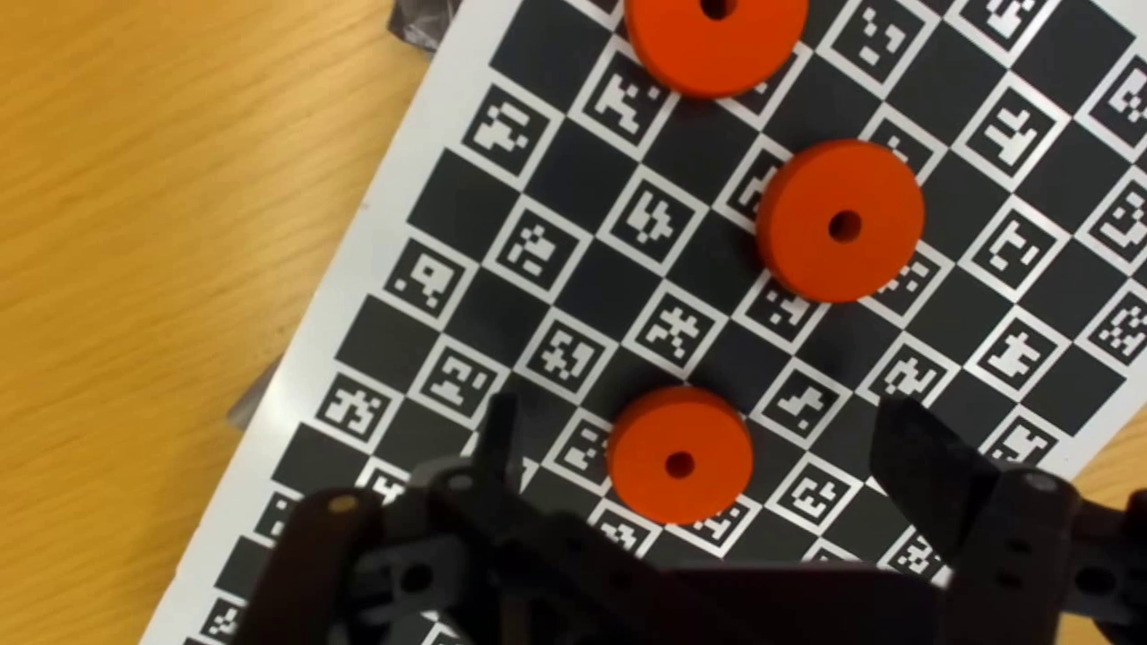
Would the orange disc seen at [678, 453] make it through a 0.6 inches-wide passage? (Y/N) N.
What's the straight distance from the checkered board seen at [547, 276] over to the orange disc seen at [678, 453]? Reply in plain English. Somewhere around 2.3 inches.
